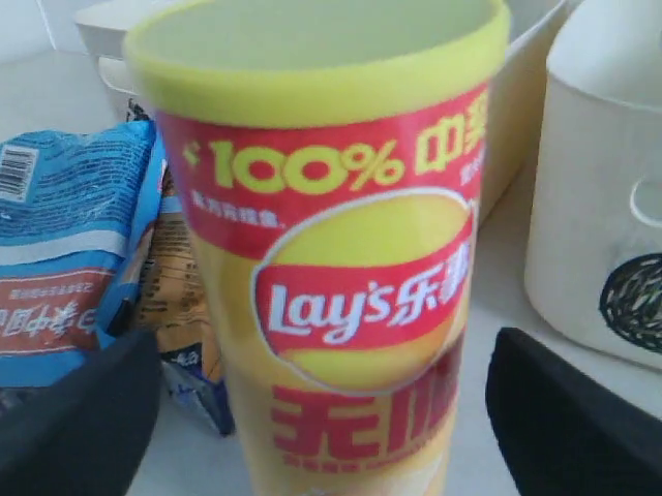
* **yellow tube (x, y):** (342, 259)
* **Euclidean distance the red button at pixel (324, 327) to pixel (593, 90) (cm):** Not in frame
